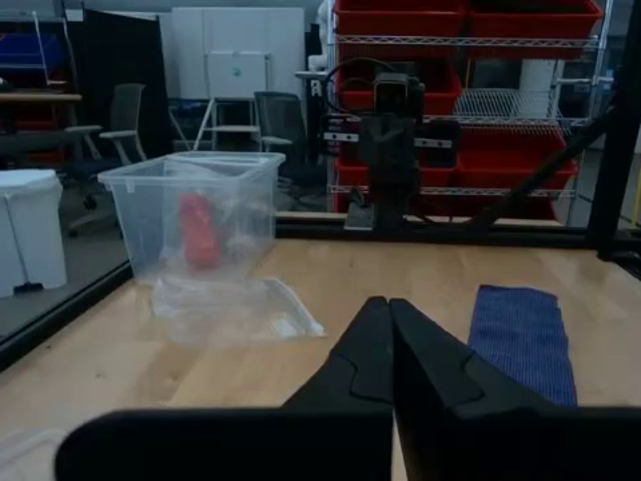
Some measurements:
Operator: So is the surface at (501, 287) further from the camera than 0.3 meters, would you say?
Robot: Yes.
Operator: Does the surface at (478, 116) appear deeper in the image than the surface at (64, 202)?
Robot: No.
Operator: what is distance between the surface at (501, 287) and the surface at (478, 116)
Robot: The distance of the surface at (501, 287) from the surface at (478, 116) is about 1.62 meters.
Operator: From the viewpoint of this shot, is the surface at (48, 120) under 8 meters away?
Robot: Yes.
